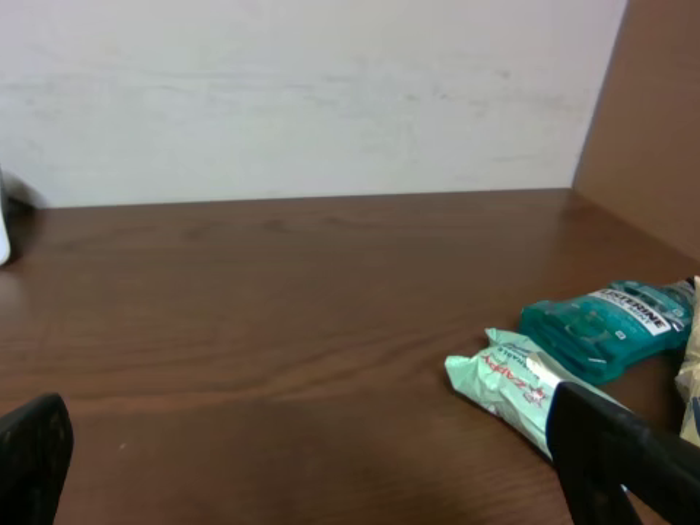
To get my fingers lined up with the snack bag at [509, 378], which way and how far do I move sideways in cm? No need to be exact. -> Roughly 14 centimeters to the right.
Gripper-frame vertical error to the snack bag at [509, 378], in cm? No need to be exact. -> Move the gripper 13 centimeters down.
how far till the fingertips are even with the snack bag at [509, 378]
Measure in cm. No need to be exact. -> 18 centimeters forward.
